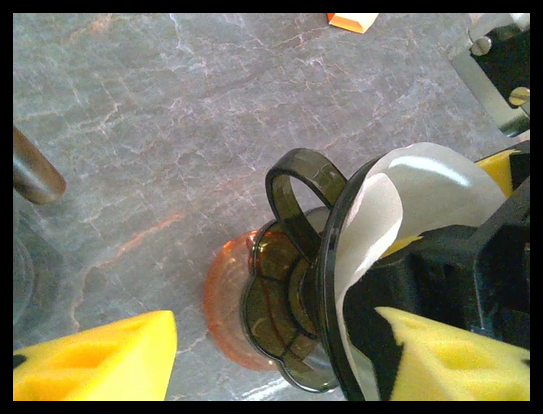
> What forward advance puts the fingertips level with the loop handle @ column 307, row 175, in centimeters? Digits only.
3.8
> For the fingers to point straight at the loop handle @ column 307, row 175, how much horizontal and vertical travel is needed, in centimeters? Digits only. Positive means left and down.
[-1.3, -3.3]
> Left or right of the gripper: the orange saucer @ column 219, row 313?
left
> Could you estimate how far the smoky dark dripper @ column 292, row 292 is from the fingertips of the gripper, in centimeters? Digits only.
7.7
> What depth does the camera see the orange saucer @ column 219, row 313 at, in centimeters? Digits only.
23.3
